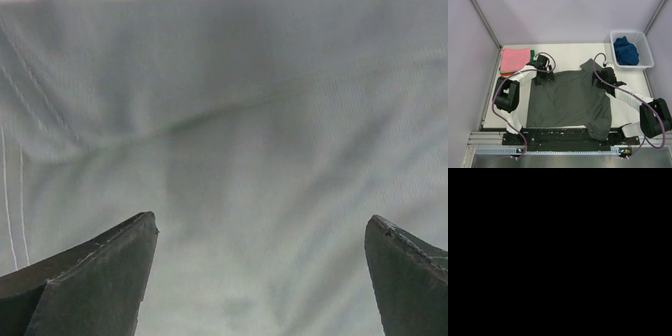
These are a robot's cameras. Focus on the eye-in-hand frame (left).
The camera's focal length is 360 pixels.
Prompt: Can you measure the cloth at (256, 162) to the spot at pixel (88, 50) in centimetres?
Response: about 8.4cm

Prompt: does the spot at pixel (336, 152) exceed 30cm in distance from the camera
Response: no

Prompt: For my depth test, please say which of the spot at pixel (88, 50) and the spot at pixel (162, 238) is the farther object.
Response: the spot at pixel (162, 238)

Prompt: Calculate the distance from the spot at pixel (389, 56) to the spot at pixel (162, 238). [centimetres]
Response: about 13.8cm

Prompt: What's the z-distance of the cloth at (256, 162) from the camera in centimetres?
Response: about 17.1cm

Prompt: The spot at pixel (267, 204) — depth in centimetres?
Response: about 18.2cm

